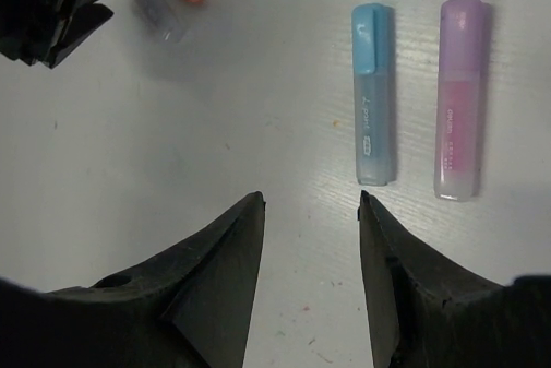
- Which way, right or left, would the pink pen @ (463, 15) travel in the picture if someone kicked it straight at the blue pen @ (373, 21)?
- left
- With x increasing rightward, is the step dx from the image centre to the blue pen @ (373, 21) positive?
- yes
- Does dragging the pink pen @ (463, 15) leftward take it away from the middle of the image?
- no
